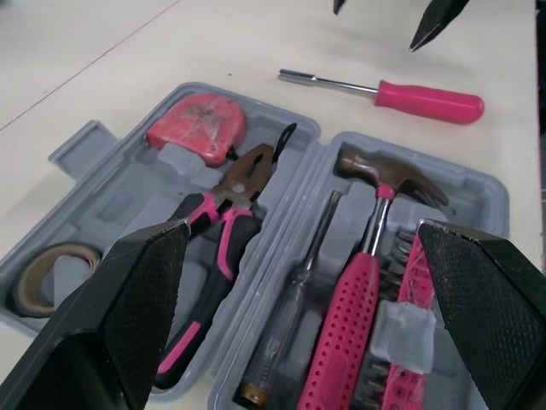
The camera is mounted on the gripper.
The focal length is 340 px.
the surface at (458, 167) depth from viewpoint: 22.5 cm.
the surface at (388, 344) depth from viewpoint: 16.2 cm.
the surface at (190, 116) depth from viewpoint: 24.1 cm.
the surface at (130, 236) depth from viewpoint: 8.0 cm.
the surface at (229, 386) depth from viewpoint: 14.4 cm.
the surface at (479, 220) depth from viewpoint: 21.1 cm.
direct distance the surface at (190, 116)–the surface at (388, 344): 19.1 cm.
